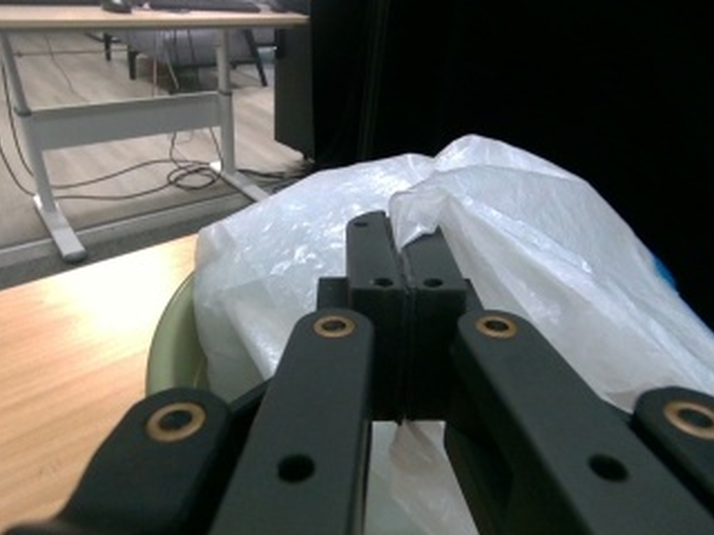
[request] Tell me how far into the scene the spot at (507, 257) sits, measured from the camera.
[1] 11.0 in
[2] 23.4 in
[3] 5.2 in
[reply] [3]
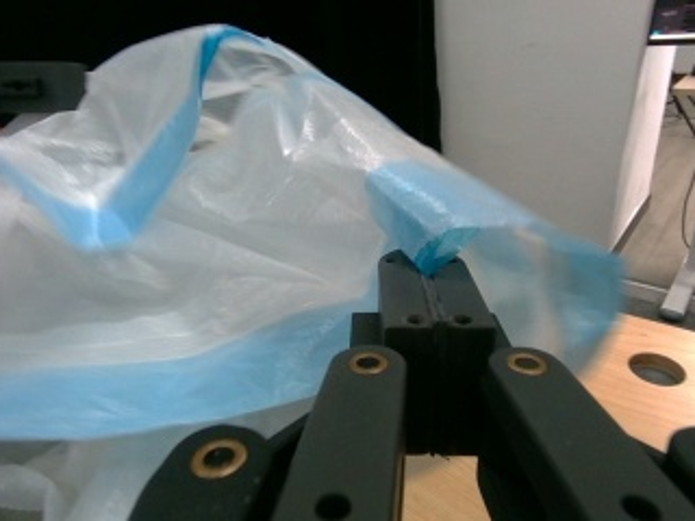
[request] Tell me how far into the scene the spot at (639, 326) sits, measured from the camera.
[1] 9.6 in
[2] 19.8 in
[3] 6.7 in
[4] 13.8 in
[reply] [2]
